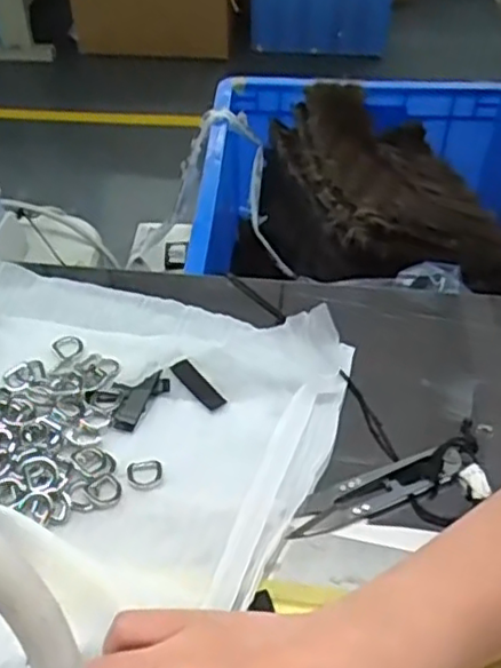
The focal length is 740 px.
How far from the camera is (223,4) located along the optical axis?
250.9 centimetres

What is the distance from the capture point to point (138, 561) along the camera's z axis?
0.349 m

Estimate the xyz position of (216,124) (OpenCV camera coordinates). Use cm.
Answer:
(-3.8, -23.4, 83.1)

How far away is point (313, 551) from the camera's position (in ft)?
1.206

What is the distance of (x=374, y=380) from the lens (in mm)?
445

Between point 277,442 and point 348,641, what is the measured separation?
6.00 inches

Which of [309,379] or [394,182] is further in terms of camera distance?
[394,182]

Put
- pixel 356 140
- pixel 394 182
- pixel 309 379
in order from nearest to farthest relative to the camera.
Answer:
pixel 309 379, pixel 394 182, pixel 356 140

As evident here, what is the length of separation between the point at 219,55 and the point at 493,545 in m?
2.660

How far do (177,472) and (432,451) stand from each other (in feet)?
0.459

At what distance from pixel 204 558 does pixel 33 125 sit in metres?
2.337

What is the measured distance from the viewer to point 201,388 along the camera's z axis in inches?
17.40

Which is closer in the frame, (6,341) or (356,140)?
(6,341)

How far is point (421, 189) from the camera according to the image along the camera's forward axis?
0.846 metres

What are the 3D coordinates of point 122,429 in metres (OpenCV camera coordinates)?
(-0.073, 0.055, 0.420)

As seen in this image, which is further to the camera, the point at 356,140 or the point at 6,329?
the point at 356,140

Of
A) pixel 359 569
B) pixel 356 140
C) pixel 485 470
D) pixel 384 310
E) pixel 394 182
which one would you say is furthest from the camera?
pixel 356 140

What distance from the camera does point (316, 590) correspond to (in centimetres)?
35.0

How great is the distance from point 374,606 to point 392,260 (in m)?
0.474

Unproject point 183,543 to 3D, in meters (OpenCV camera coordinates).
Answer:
(-0.033, 0.104, 0.361)

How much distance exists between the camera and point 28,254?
73.1 centimetres

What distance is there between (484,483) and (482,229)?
494 mm

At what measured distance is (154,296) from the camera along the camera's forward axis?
499mm
